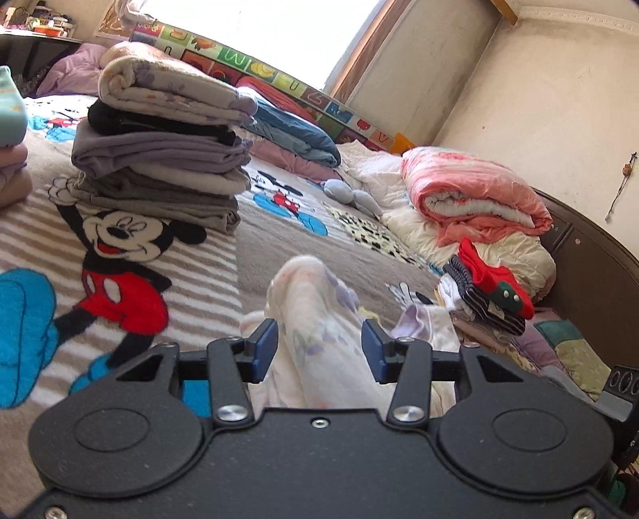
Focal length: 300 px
Would you say pixel (363, 4) is behind pixel (102, 366), depth-wise, from the camera's view? Return a boolean.
Answer:
True
Would you say pixel (237, 319) is behind pixel (207, 48), depth-wise, from the camera's view? Return a boolean.
Answer:
False
Would you say pixel (273, 130) is behind pixel (409, 387), depth-wise, from the camera's view? Return a boolean.
Answer:
True
Camera distance of pixel (141, 128)? Reply in plain English.
Answer:
30.3cm, roughly.
